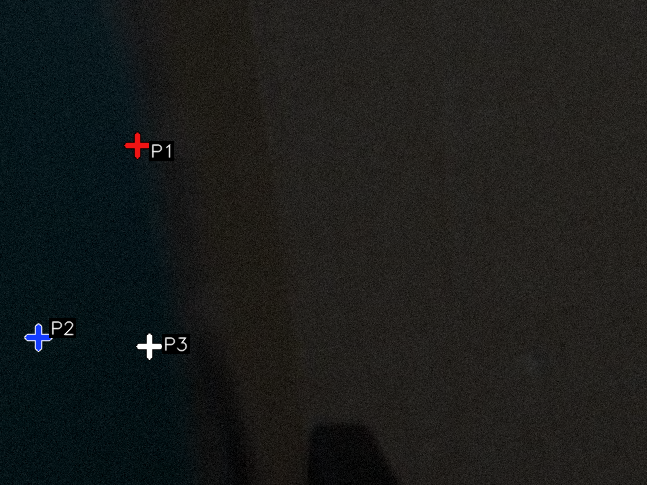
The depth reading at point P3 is 29 cm.
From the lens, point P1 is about 28 cm away.
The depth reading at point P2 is 29 cm.
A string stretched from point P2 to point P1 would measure 5 cm.
